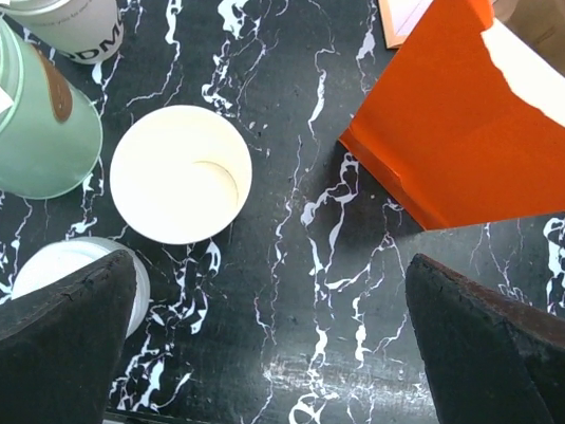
Question: Fingertips: closer than 40 centimeters to the green cup at pixel (27, 152)?
Answer: Yes.

Question: Fingertips: closer than 6 centimeters to the orange bag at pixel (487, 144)?
Answer: No.

